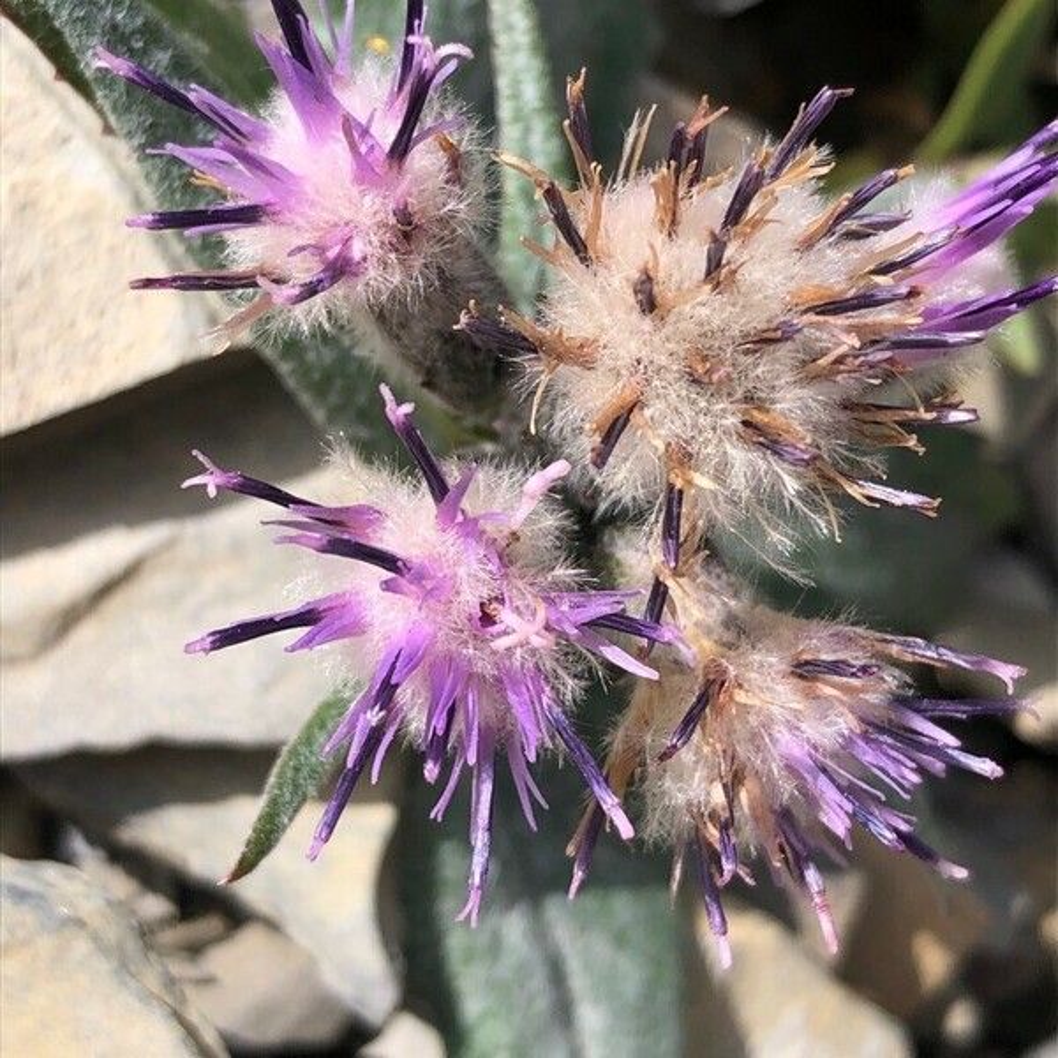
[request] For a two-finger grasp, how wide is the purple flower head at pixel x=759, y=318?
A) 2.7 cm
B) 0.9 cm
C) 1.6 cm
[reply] A
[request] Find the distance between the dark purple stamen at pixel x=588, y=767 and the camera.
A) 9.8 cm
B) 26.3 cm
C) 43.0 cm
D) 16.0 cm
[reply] A
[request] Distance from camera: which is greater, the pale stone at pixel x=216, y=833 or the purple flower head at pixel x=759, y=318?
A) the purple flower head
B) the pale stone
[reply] B
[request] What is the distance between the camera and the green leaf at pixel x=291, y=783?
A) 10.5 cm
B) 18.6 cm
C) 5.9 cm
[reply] A
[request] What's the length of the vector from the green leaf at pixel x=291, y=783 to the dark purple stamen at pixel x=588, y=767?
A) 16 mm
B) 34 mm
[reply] A
